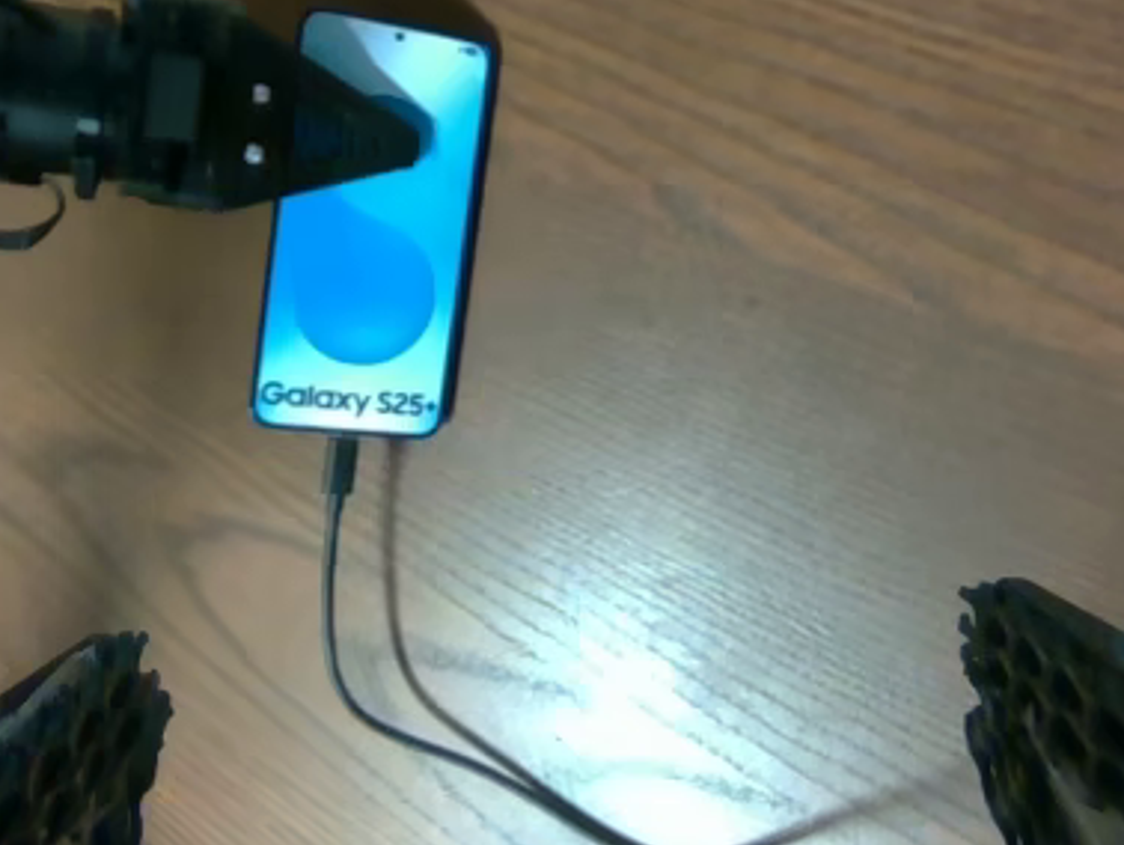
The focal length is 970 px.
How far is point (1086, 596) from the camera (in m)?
0.300
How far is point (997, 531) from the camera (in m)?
0.310
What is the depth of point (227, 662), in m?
0.444
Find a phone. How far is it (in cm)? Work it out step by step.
Location: (370, 254)
Opposite edges: (347, 431), (403, 24)
Span in pixels = √((403 - 347)² + (431 - 24)²) = 411 px
True span ≈ 15.7 cm
Depth = focal length · true span / span in pixels = 970 · 15.7 / 411 = 37.1 cm
